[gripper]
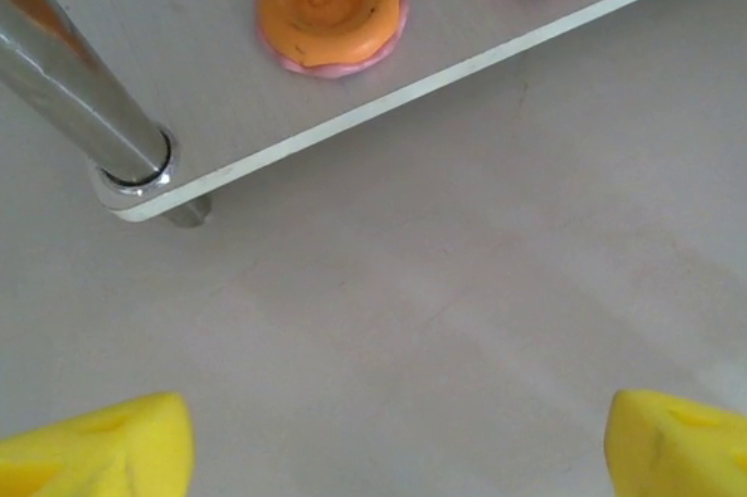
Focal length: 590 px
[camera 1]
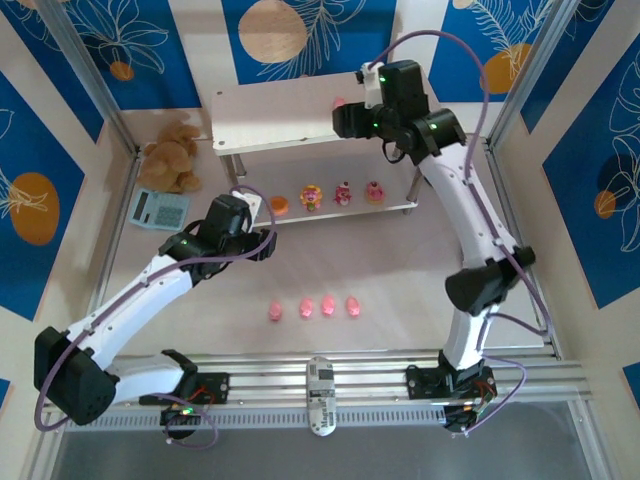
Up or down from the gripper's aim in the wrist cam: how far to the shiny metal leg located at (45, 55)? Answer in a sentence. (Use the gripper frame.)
Jog 4.1 centimeters up.
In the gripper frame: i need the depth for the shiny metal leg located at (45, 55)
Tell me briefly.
Roughly 14.9 centimeters.
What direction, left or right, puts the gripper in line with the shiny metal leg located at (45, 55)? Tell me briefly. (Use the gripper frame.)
Left, as far as I can tell.
